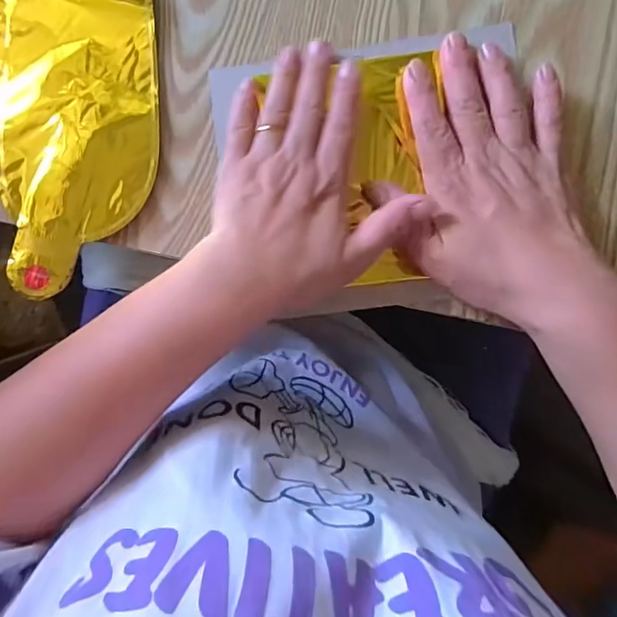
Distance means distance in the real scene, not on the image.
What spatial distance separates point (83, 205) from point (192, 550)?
0.675 feet

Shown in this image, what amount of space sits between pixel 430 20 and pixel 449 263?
156 mm

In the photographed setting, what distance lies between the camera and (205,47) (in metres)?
0.292

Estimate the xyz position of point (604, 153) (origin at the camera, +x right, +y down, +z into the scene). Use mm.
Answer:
(176, -98, 316)

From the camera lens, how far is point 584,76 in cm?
30.9

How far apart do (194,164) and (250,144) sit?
0.146 ft

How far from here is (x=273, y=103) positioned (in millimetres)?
285

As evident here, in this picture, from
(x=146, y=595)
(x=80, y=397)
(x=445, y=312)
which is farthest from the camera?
(x=445, y=312)

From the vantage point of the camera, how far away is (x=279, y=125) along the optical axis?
0.922 ft

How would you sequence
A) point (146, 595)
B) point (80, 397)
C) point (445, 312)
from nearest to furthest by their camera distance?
point (146, 595) → point (80, 397) → point (445, 312)

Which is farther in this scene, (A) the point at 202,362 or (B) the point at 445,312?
(B) the point at 445,312

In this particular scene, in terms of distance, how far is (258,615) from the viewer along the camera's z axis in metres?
0.191

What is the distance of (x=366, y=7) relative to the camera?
29.6 cm

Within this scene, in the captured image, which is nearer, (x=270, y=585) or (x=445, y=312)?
(x=270, y=585)

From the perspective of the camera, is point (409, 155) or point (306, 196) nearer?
point (306, 196)

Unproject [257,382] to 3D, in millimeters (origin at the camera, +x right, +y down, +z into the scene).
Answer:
(-36, 43, 340)

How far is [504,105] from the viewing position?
29.3 centimetres

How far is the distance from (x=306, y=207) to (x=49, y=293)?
0.169 metres

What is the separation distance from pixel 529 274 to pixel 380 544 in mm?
147

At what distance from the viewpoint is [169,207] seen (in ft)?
1.000

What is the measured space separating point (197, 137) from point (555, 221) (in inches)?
8.28

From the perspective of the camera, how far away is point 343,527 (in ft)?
0.767

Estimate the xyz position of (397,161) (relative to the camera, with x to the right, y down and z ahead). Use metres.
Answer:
(0.054, -0.094, 0.307)
